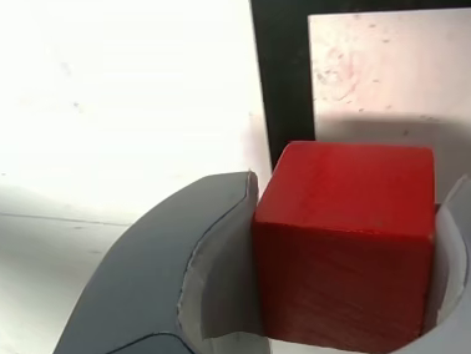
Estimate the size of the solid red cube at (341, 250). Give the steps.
Physical size ~ 5.4 cm
Edge pixels: (337, 349), (347, 144)
Apparent size = sqrt((347 - 337)**2 + (349 - 144)**2) = 205 px
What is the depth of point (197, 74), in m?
0.171
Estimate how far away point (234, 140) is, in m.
0.185
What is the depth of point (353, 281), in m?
0.108
